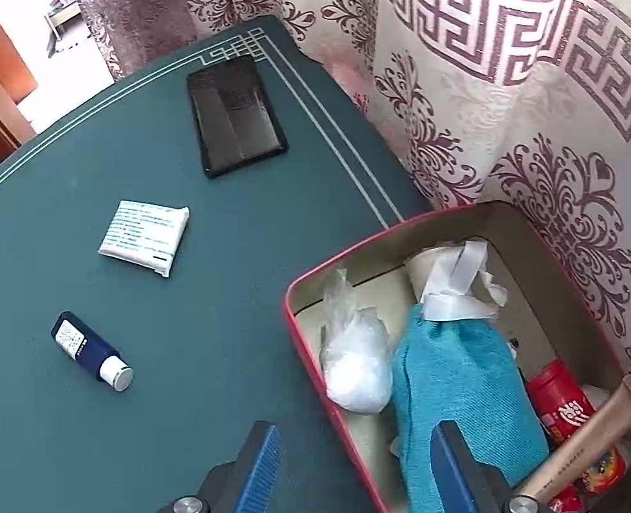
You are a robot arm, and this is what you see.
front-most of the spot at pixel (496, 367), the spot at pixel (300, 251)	the spot at pixel (496, 367)
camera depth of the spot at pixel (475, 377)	17 centimeters
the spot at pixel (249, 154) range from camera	37 centimeters
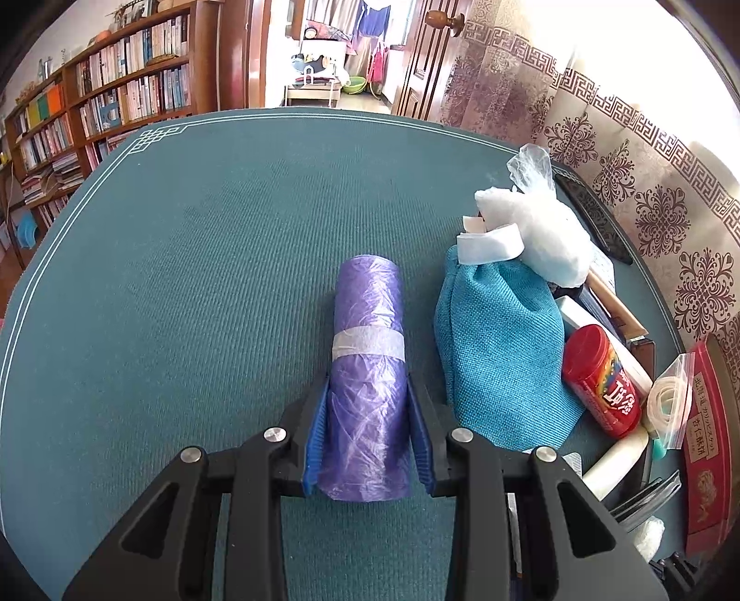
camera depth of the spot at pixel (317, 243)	18 centimeters
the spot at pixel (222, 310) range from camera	14 centimeters
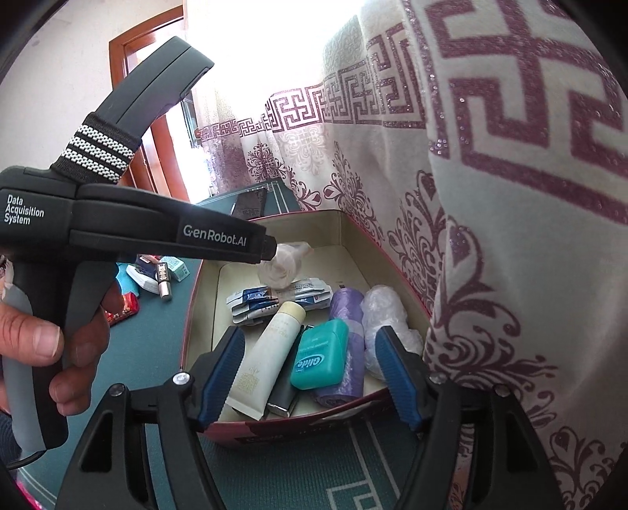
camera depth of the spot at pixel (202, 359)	8 centimeters
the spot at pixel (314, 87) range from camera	22 centimeters
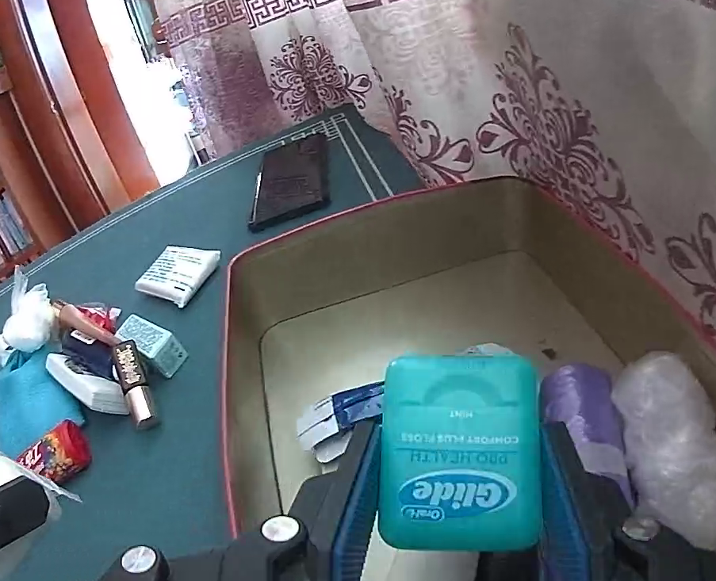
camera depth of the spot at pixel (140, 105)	263 centimeters
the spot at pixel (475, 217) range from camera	28 centimeters
